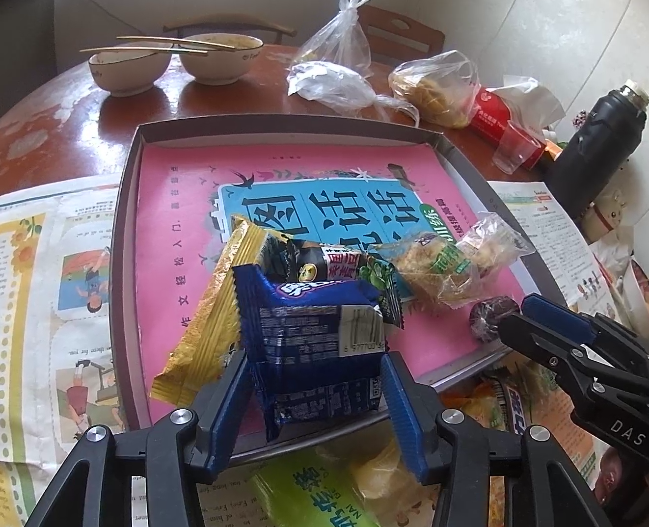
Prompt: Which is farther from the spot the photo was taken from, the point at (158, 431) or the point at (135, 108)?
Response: the point at (135, 108)

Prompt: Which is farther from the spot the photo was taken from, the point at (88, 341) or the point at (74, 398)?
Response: the point at (88, 341)

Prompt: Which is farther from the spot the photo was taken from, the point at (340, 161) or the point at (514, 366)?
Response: the point at (340, 161)

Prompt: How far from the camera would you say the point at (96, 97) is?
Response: 27.1 cm

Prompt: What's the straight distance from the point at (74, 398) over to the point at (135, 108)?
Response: 31.2 cm

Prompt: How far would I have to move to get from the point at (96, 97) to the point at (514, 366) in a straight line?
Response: 54.2 cm

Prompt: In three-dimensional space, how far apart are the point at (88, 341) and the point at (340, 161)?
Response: 23.7 cm

